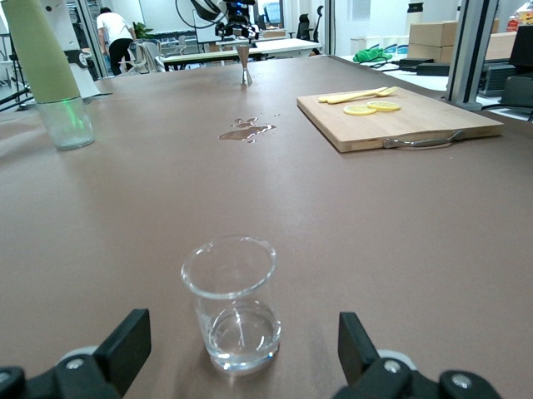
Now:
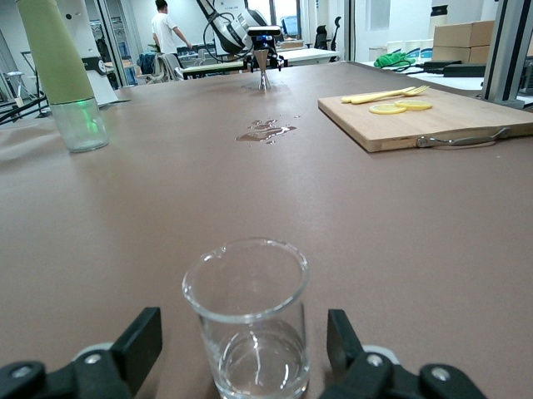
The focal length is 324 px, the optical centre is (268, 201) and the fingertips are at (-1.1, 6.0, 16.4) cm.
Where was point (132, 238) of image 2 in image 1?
[125, 235]
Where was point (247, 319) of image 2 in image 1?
[230, 296]
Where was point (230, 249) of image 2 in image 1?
[216, 244]
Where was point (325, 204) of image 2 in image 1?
[299, 202]
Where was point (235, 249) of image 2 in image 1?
[220, 244]
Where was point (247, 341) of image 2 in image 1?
[231, 316]
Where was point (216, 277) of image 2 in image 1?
[207, 266]
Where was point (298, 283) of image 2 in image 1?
[270, 270]
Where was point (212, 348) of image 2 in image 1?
[205, 319]
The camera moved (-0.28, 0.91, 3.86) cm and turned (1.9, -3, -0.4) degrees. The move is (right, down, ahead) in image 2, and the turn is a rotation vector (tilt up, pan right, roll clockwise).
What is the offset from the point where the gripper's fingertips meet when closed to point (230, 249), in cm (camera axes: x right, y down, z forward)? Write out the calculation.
In image 1: (216, 244)
Lens distortion: small
With the camera's turn undone = (216, 244) rotated by (-1.9, 3, 0.4) degrees = (233, 254)
Parallax in y = 254 − 249 = 5 px, too small to triangulate
Depth by eye ≈ 18.2 cm
Right of the camera = (x − centre x) × depth ÷ focal length = (230 − 268) × 18.2 ÷ 324 = -2.1 cm
Down from the camera = (y − centre y) × depth ÷ focal length = (249 − 201) × 18.2 ÷ 324 = 2.7 cm
From the fingertips = (right, down, depth) − fingertips = (-2.1, 2.7, 18.2) − (-1.1, 6.0, 16.4) = (-1.0, -3.3, 1.8) cm
Between the fingers? no
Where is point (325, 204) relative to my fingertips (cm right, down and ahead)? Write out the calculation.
In image 1: (299, 202)
Lens distortion: small
With the camera's turn undone = (299, 202) rotated by (-1.9, 3, 0.4) degrees = (316, 213)
Parallax in x = 316 − 325 = -9 px, too small to triangulate
Depth by eye ≈ 29.2 cm
Right of the camera = (x − centre x) × depth ÷ focal length = (325 − 268) × 29.2 ÷ 324 = 5.1 cm
Down from the camera = (y − centre y) × depth ÷ focal length = (204 − 201) × 29.2 ÷ 324 = 0.3 cm
From the fingertips = (right, down, depth) − fingertips = (5.1, 0.3, 29.2) − (-1.1, 6.0, 16.4) = (6.2, -5.7, 12.8) cm
Between the fingers? no
